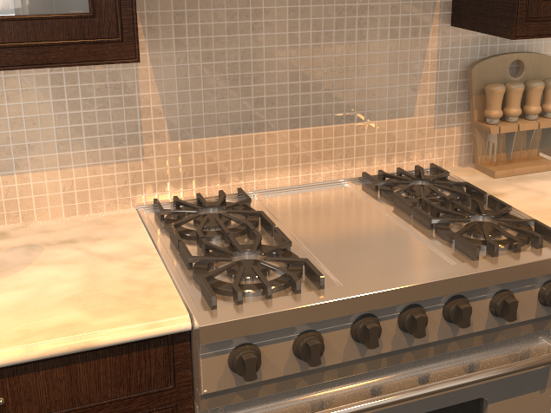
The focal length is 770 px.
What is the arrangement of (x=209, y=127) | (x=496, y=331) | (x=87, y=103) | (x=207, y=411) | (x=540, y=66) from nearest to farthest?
(x=207, y=411) < (x=496, y=331) < (x=87, y=103) < (x=209, y=127) < (x=540, y=66)

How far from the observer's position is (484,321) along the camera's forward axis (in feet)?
5.50

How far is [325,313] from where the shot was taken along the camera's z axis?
1.50 metres

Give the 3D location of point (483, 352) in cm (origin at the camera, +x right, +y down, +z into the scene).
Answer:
(48, 34, 176)

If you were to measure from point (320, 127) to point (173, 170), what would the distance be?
0.42 metres

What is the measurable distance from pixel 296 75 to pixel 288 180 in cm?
30

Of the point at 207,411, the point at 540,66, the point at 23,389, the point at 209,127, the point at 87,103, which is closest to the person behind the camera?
the point at 23,389

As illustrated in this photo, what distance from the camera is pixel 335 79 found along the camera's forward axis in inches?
82.1

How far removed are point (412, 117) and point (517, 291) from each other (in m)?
0.70

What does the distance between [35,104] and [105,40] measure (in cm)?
38

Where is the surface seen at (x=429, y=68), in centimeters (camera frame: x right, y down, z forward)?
(44, -40, 217)

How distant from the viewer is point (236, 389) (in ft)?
5.00

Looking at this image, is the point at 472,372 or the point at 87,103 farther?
the point at 87,103

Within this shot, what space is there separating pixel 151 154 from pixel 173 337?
0.64 meters

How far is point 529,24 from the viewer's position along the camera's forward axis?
188cm

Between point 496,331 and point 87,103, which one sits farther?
point 87,103

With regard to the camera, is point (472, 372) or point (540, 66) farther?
point (540, 66)

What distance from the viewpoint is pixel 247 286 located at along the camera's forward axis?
61.1 inches

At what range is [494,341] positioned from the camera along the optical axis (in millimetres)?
1717

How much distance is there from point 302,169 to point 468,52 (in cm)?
60

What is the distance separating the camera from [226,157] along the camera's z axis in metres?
2.06

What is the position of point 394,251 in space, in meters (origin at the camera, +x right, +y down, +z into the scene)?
(0.27, 0.10, 1.73)

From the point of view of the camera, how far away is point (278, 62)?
79.3 inches
